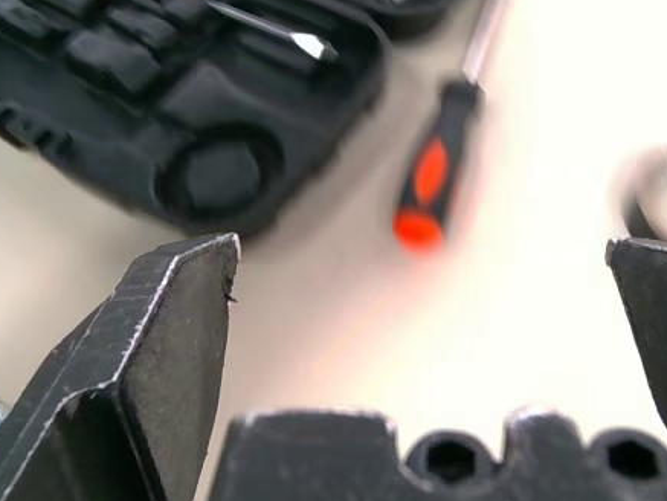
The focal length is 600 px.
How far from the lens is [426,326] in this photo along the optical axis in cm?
25.1

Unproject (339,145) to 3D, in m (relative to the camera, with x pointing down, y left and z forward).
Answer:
(-0.048, -0.003, 0.277)

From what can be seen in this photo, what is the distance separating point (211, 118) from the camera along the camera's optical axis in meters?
0.287

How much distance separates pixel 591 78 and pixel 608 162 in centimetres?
5.4

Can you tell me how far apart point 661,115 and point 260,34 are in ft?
0.681

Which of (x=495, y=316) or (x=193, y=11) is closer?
(x=495, y=316)

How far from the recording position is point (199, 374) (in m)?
0.083

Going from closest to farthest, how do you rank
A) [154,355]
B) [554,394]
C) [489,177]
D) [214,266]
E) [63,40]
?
[154,355] → [214,266] → [554,394] → [489,177] → [63,40]

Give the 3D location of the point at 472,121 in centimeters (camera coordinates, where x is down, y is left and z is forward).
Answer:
(-6.1, -6.6, 28.2)

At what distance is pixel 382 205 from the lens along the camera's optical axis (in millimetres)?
280

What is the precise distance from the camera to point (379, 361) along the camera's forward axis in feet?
0.811

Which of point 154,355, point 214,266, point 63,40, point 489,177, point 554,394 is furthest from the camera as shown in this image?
point 63,40

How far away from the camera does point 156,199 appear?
10.40 inches

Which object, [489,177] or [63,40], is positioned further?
[63,40]

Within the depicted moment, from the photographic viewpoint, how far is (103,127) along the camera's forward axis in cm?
30.4

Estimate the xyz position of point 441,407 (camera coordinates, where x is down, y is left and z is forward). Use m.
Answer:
(0.061, -0.043, 0.236)

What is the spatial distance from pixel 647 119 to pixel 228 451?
0.296 meters

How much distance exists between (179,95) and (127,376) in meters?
0.255

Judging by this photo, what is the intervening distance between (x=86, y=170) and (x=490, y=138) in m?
0.187

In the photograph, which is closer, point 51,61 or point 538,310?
point 538,310

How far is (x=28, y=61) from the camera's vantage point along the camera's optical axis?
337mm

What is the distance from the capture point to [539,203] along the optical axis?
271mm

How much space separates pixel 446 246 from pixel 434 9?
125 millimetres
